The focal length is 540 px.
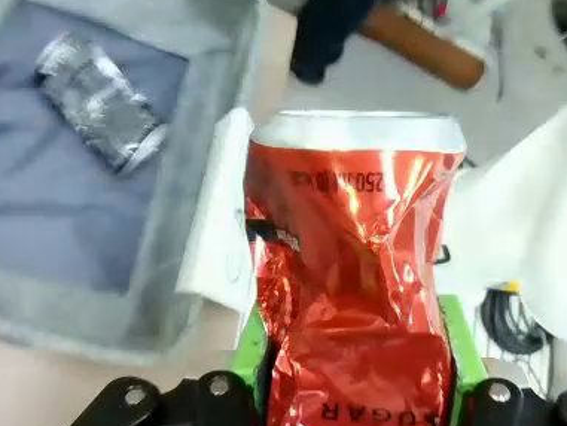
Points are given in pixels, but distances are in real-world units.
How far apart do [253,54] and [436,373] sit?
315mm

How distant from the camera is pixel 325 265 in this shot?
0.114 m

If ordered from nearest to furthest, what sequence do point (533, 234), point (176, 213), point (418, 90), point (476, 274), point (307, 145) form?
point (307, 145)
point (533, 234)
point (176, 213)
point (476, 274)
point (418, 90)

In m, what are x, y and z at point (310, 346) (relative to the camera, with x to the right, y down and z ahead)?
(0.006, 0.029, 0.117)

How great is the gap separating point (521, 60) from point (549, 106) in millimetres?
228

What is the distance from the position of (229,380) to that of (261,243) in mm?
33

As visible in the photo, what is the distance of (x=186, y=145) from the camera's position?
428mm

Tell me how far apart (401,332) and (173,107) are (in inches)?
14.25

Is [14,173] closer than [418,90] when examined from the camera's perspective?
Yes

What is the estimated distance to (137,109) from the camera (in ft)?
1.266

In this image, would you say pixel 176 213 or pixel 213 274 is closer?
pixel 213 274

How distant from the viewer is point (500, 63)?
6.367 ft

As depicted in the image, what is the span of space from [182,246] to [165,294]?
4.1 centimetres

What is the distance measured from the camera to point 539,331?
2.405 feet

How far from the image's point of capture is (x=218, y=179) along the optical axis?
0.355 metres

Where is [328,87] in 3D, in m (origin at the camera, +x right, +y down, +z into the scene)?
(0.129, -0.369, 1.552)

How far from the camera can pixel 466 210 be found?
45.5cm

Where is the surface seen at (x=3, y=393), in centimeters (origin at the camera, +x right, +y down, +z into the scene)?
(-20.3, 13.1, 33.9)

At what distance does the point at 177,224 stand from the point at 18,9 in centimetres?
22.5

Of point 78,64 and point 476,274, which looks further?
point 476,274

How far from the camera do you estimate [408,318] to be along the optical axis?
11.3 cm

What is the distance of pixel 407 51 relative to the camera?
1697 mm

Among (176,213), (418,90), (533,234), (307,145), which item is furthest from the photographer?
(418,90)
